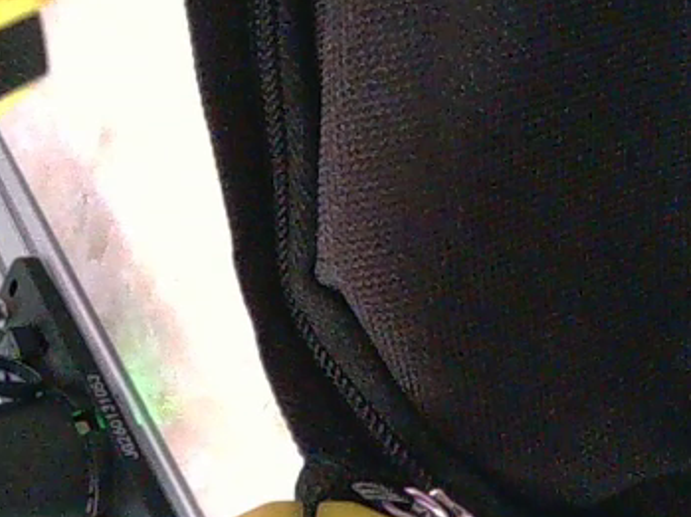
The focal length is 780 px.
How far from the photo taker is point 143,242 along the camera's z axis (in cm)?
31.5

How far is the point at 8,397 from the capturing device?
325 mm

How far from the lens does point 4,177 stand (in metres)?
0.393

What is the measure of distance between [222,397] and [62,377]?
10.1 centimetres

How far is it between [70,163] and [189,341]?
0.114m

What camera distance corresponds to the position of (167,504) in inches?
12.10

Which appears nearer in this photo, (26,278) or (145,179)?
(145,179)

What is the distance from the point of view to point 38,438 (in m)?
0.303

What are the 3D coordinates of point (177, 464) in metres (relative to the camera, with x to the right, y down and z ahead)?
(-0.066, 0.081, 0.303)

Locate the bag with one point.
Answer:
[624,123]

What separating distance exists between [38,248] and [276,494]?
7.25 inches

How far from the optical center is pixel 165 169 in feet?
1.001

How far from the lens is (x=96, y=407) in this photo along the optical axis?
0.326 metres

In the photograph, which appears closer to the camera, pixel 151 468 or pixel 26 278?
pixel 151 468

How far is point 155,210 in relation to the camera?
0.309m

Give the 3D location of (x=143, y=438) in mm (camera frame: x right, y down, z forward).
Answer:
(-84, 74, 318)

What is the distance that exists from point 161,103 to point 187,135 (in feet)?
0.070
